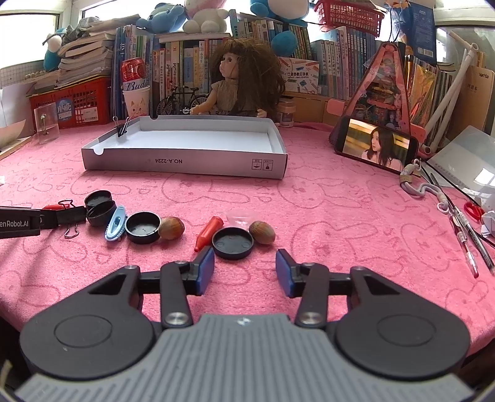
Tell me: the small red cap near [208, 233] or the binder clip near [123, 128], which is nearer the camera? Answer in a sentence.
In this photo, of the small red cap near [208, 233] and the binder clip near [123, 128], the one closer to the camera is the small red cap.
Between the grey box lid tray near [186, 161] and the black lid near [233, 243], which is further from where the shot was taken? Answer in a sentence.
Between the grey box lid tray near [186, 161] and the black lid near [233, 243], the one that lies farther from the camera is the grey box lid tray.
Given the stand near [399, 85] and the nut near [262, 233], return the one farther from the camera. Answer in a sentence.
Of the stand near [399, 85] and the nut near [262, 233], the one sitting further away is the stand.
